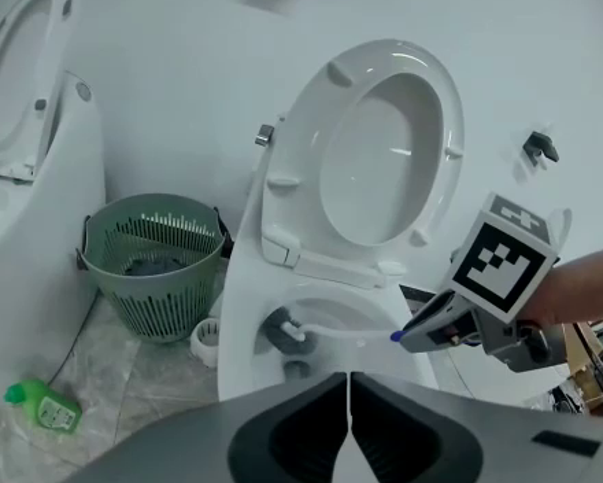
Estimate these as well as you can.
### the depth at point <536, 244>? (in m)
about 0.083 m

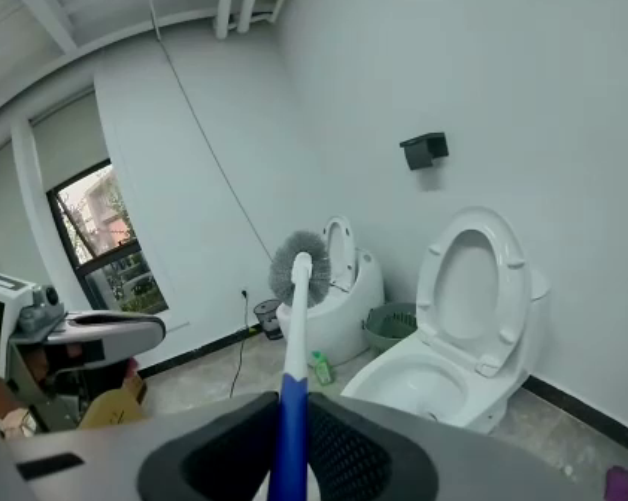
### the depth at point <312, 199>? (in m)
about 1.935 m

